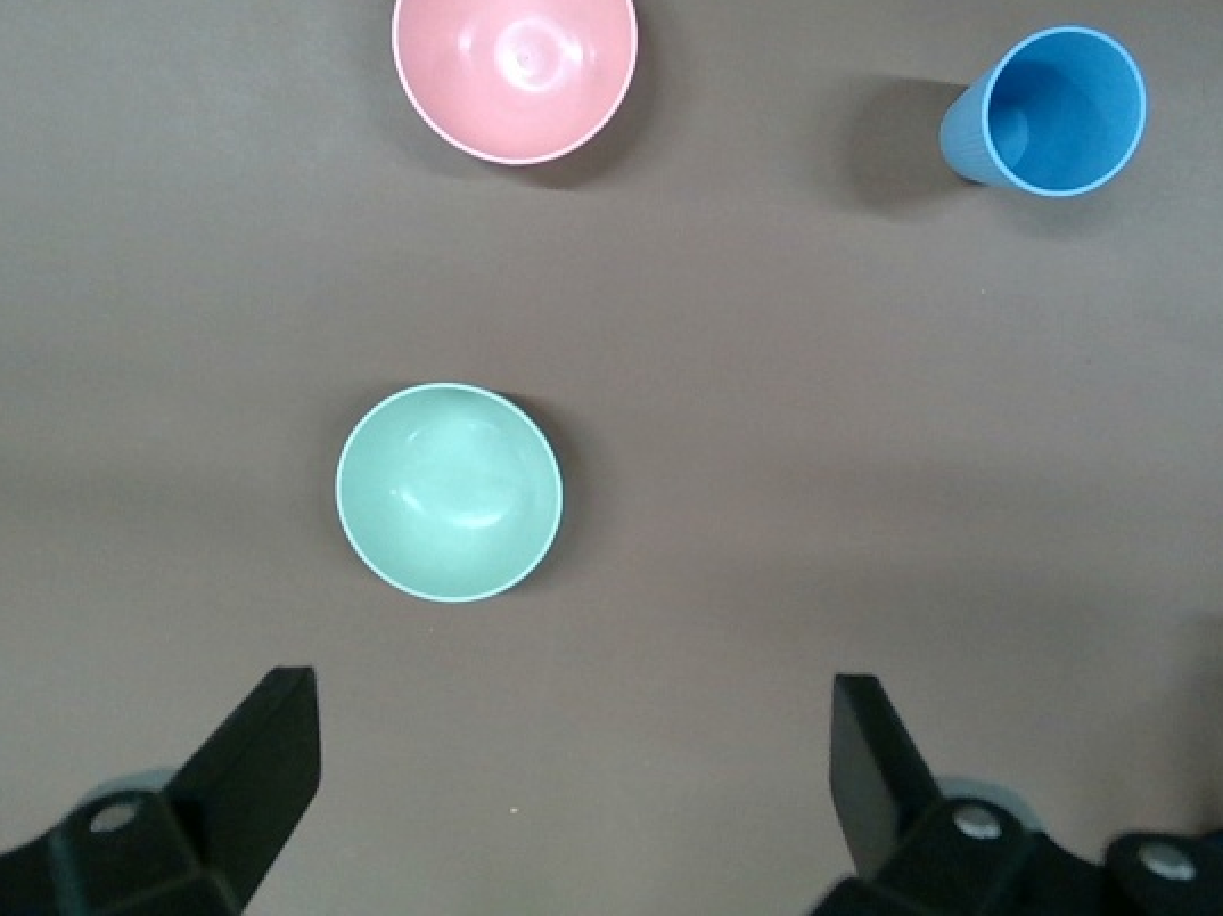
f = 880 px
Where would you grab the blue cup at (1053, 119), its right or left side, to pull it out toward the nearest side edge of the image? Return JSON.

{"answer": "right"}

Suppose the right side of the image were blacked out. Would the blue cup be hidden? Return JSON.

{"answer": "yes"}

